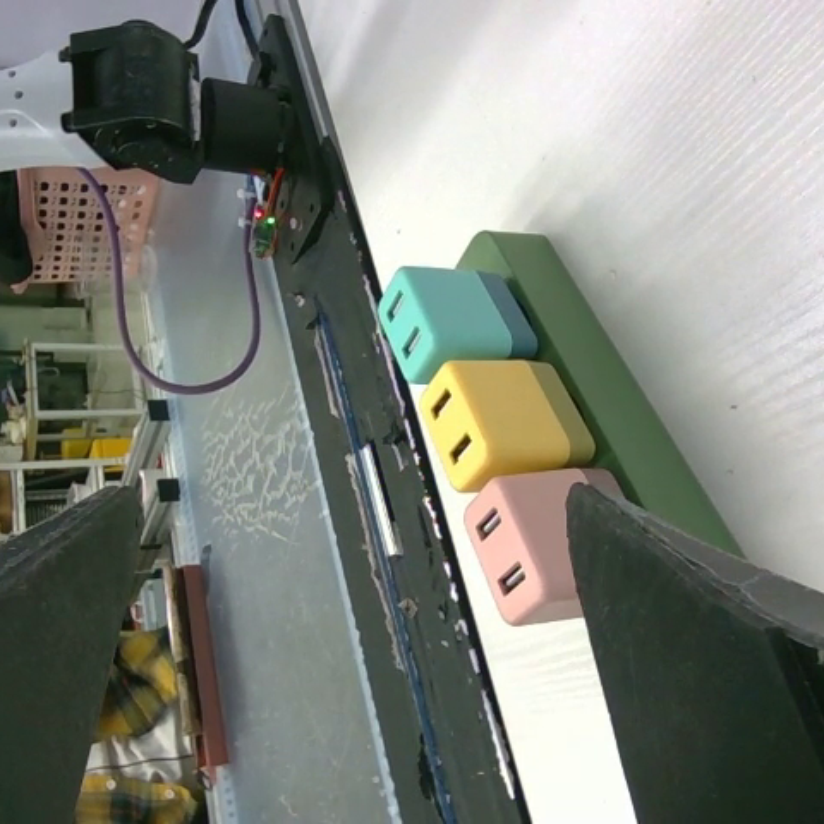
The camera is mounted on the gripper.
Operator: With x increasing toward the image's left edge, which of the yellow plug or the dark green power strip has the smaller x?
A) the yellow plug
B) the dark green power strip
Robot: B)
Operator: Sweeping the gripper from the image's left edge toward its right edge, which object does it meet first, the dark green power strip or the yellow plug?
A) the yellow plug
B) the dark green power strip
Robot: A)
